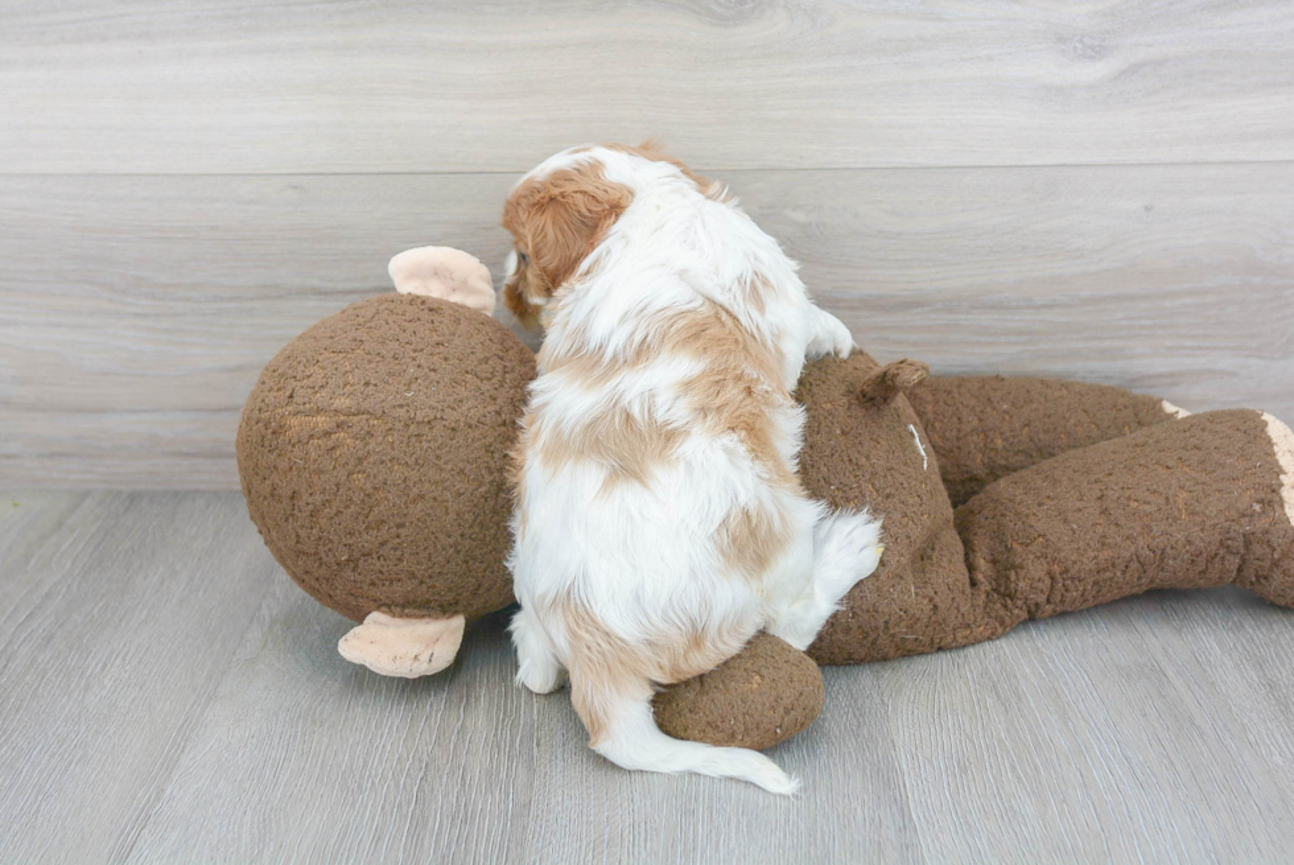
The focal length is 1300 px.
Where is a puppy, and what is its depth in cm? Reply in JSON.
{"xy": [662, 447], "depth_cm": 54.9}
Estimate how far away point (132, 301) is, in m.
0.752
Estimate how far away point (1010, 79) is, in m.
0.687
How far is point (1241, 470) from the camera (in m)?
0.640
